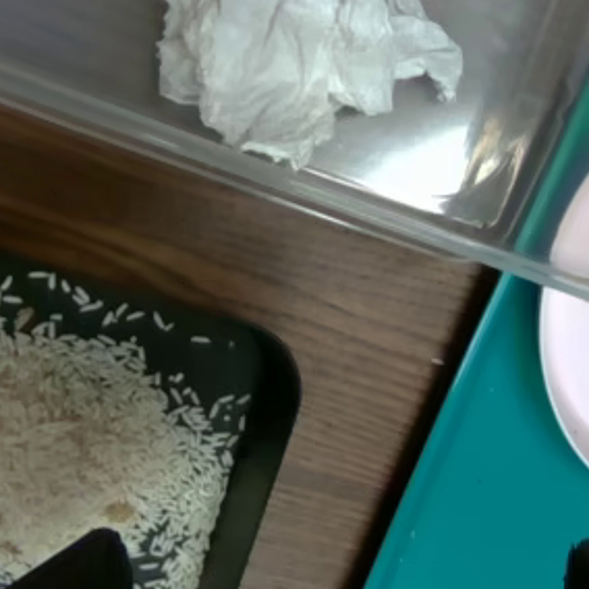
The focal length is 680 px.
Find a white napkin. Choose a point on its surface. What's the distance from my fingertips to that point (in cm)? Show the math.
Where the fingertips would meet: at (343, 566), depth: about 9.5 cm
White napkin: at (295, 36), depth: about 20.7 cm
Forward = object depth - fingertip depth = 20.7 - 9.5 = 11.2 cm
Right of the fingertips: about -1.6 cm
Down from the fingertips: about -12.3 cm
Total distance = sqrt(forward^2 + right^2 + down^2) = sqrt(11.2^2 + (-1.6)^2 + (-12.3)^2) = 16.7 cm
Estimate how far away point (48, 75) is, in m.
0.231
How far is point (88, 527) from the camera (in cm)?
26.1
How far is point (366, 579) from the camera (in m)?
0.296
